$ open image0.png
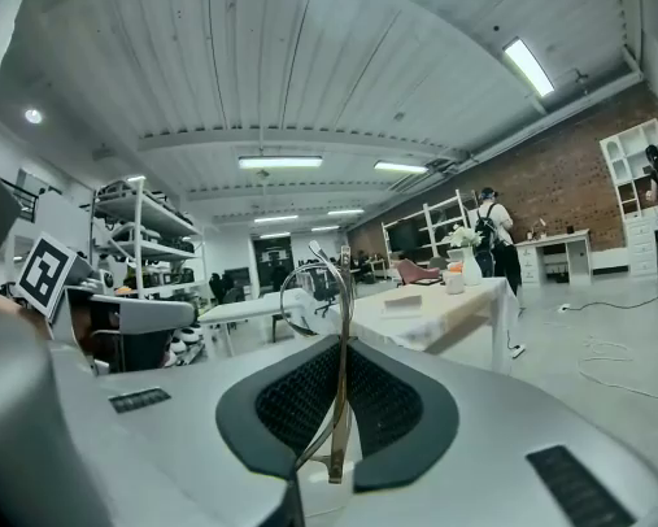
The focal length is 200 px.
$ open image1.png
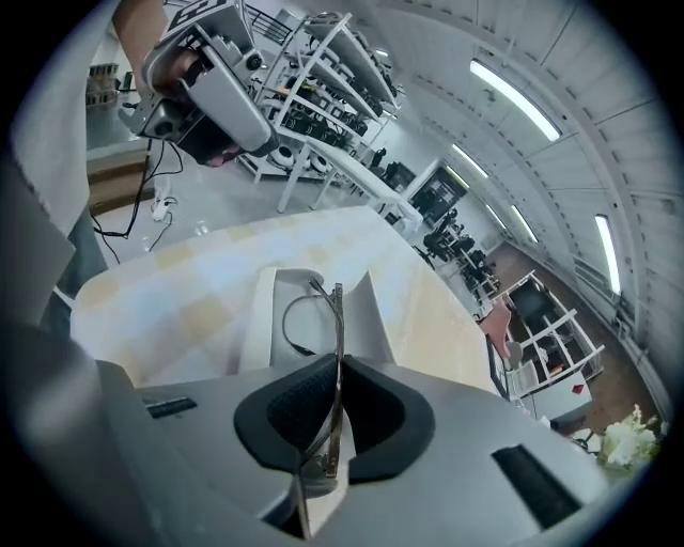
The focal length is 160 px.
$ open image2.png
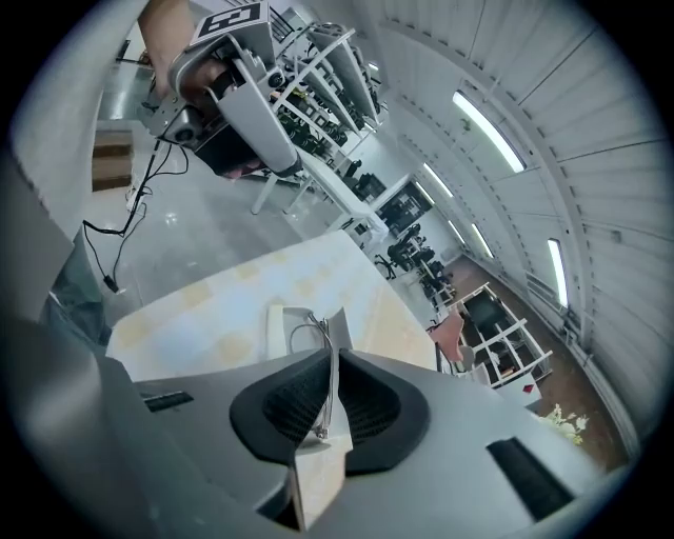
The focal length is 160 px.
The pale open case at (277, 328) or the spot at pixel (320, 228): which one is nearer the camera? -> The pale open case at (277, 328)
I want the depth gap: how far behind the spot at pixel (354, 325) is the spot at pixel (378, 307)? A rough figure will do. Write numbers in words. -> Eleven centimetres
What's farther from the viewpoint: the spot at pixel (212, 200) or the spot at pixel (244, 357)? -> The spot at pixel (212, 200)
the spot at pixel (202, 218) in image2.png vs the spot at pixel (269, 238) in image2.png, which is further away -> The spot at pixel (269, 238) in image2.png
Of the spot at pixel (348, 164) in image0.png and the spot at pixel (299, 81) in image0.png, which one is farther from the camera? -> The spot at pixel (348, 164) in image0.png
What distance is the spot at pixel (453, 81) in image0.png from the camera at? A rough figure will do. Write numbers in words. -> One hundred forty-two centimetres
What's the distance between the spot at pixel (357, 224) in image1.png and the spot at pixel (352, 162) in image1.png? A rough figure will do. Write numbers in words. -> One hundred nineteen centimetres
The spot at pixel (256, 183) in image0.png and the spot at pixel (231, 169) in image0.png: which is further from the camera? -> The spot at pixel (256, 183) in image0.png
